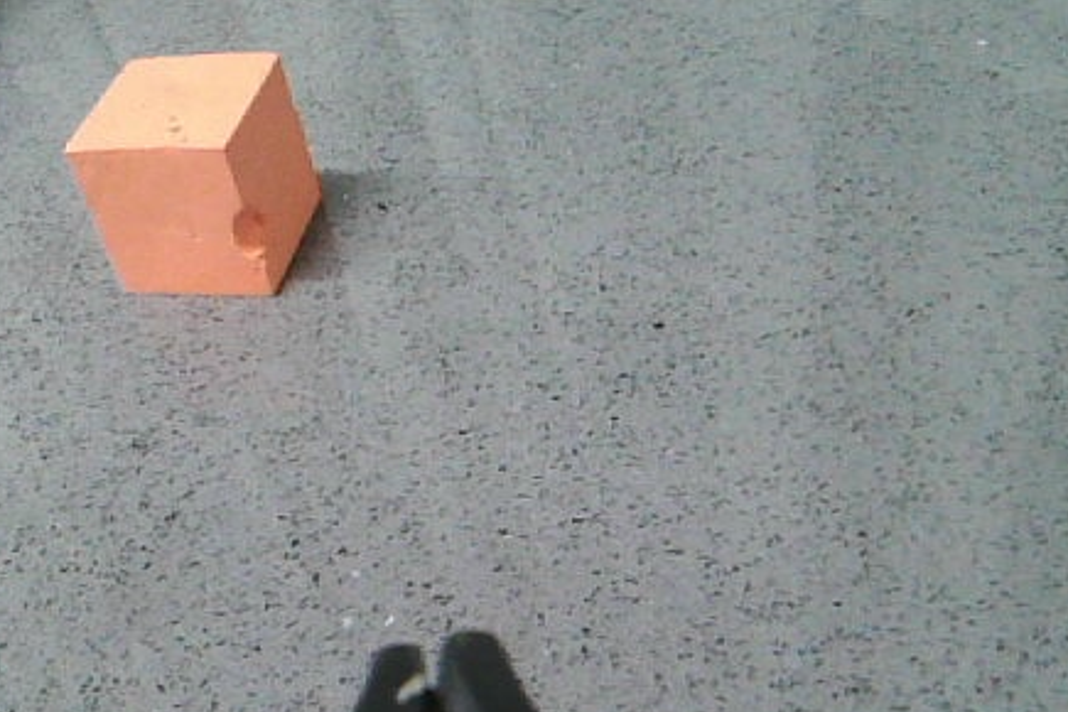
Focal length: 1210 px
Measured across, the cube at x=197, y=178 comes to 8 cm.
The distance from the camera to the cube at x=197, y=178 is 40 cm.
